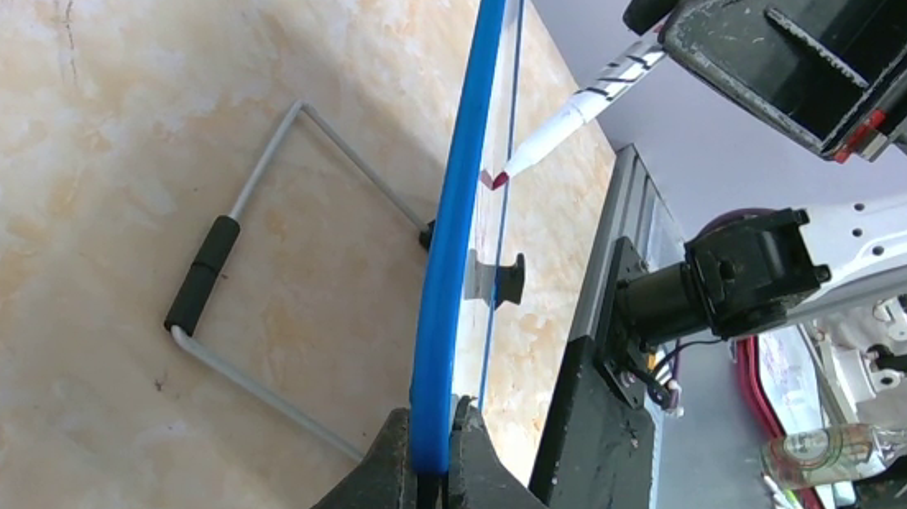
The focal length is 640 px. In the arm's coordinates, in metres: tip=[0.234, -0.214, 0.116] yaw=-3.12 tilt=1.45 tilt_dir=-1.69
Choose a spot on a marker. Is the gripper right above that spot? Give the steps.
Marker: pixel (643, 56)
Where the gripper would land: (195, 505)
Error right in the picture: about 0.035 m
Error up in the picture: about 0.115 m
Picture right, in the arm's axes = (cos(yaw), sin(yaw)) = (cos(-3.12), sin(-3.12)) = (-1.000, -0.022)
Picture up, in the arm's axes = (-sin(yaw), cos(yaw)) = (0.022, -1.000)
Move = error right * picture right + error up * picture up = 0.035 * (-1.000, -0.022) + 0.115 * (0.022, -1.000) = (-0.032, -0.116) m
Goal = tip + move = (0.234, -0.214) + (-0.032, -0.116) = (0.202, -0.330) m
Length of the move = sqrt((-0.032)^2 + (-0.116)^2) = 0.120 m
Lined up (within 0.02 m)? 0.120 >= 0.02, so no
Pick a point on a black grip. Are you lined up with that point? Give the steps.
Black grip: pixel (216, 248)
Where the gripper would land: (195, 505)
Error right in the picture: about -0.014 m, after correcting for the viewing angle (in raw pixels, the point is right of the landing spot)
Error up in the picture: about 0.094 m
Picture right, in the arm's axes = (cos(yaw), sin(yaw)) = (cos(-3.12), sin(-3.12)) = (-1.000, -0.022)
Picture up, in the arm's axes = (-sin(yaw), cos(yaw)) = (0.022, -1.000)
Move = error right * picture right + error up * picture up = -0.014 * (-1.000, -0.022) + 0.094 * (0.022, -1.000) = (0.016, -0.094) m
Goal = tip + move = (0.234, -0.214) + (0.016, -0.094) = (0.250, -0.308) m
Length of the move = sqrt(0.016^2 + (-0.094)^2) = 0.095 m
Lined up (within 0.02 m)? 0.095 >= 0.02, so no
